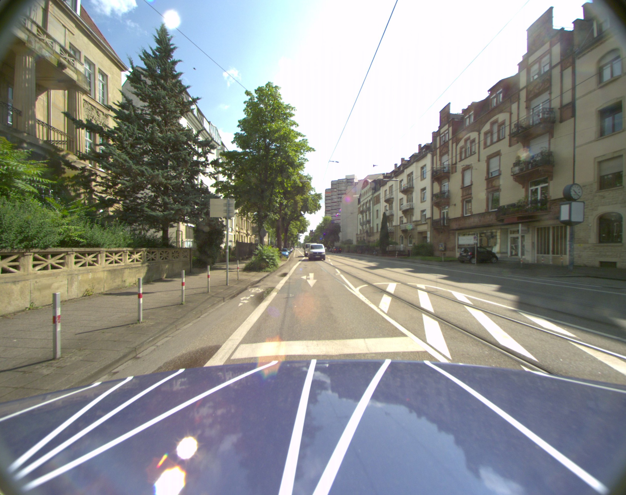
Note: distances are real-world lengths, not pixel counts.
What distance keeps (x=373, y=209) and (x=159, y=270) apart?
5340 cm

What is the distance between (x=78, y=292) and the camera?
6068mm

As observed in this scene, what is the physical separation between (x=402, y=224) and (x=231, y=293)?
120ft

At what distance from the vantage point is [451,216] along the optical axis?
28.7m

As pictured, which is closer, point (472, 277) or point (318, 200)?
point (472, 277)

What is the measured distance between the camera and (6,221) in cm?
463

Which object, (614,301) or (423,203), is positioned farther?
(423,203)

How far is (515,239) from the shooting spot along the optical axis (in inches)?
954

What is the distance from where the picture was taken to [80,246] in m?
6.18

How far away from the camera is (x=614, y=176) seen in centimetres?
1402

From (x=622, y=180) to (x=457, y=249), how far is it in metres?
14.7

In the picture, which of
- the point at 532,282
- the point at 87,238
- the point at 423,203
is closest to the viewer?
the point at 87,238

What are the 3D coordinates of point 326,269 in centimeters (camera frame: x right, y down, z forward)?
(90, 140, 1551)

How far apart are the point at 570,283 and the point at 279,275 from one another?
15.3 metres

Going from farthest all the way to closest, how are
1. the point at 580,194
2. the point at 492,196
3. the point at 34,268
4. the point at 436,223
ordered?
the point at 436,223, the point at 492,196, the point at 580,194, the point at 34,268

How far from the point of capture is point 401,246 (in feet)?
130

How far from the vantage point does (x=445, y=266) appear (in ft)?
64.6

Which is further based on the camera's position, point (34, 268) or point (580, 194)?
point (580, 194)

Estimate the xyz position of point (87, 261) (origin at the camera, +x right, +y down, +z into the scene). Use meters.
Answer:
(-6.56, 0.32, 6.36)

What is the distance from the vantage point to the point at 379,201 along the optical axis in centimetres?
5422

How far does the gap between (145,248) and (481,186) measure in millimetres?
30023

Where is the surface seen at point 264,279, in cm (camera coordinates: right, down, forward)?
(-290, 168, 1272)

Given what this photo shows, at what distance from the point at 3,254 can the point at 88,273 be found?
193 cm
